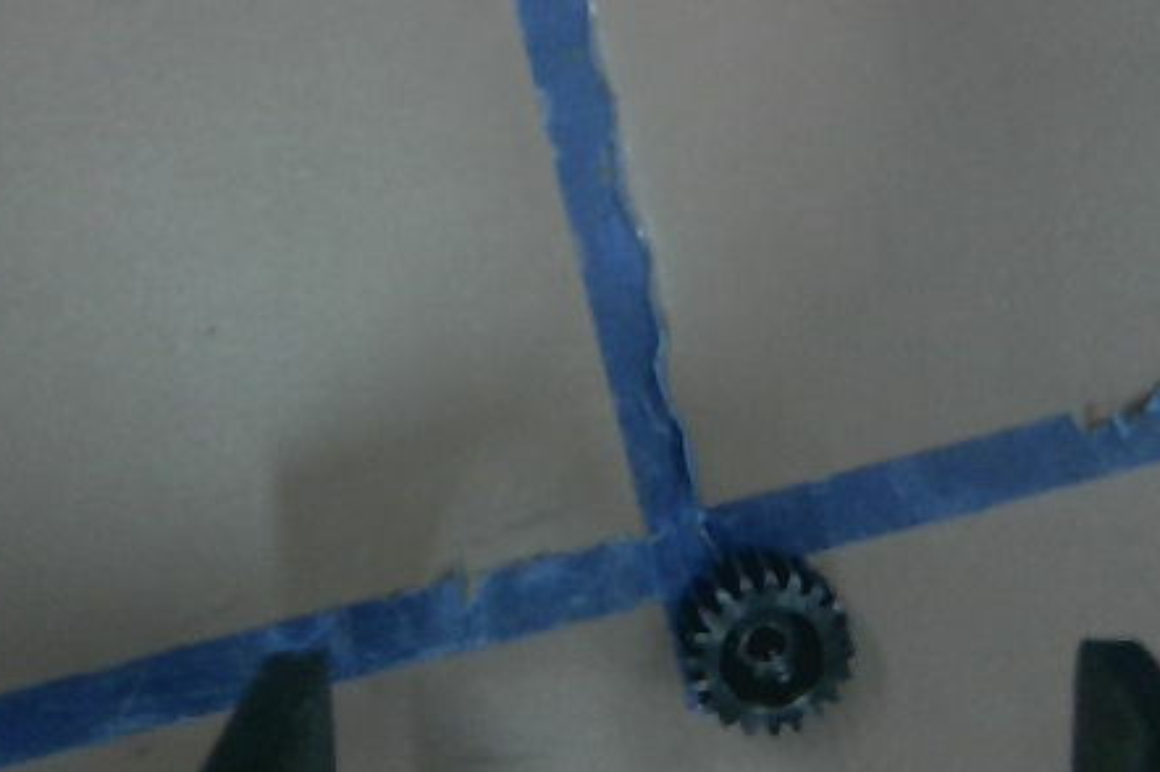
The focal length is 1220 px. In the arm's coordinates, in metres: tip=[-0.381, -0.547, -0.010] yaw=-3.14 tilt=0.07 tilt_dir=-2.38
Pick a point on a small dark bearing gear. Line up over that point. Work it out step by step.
Small dark bearing gear: at (765, 631)
Going straight down, the gripper lands at: (694, 672)
Error right in the image ≈ 0.010 m
Error up in the image ≈ 0.005 m
Image right, in the arm's axes = (cos(yaw), sin(yaw)) = (cos(-3.14), sin(-3.14)) = (-1.000, -0.002)
Image up, in the arm's axes = (-sin(yaw), cos(yaw)) = (0.002, -1.000)
Move = error right * image right + error up * image up = 0.010 * (-1.000, -0.002) + 0.005 * (0.002, -1.000) = (-0.010, -0.005) m
New position = tip + move = (-0.381, -0.547) + (-0.010, -0.005) = (-0.391, -0.552) m
Distance to move = sqrt((-0.010)^2 + (-0.005)^2) = 0.011 m
Lined up to begin with (within 0.02 m)? 0.011 < 0.02, so yes
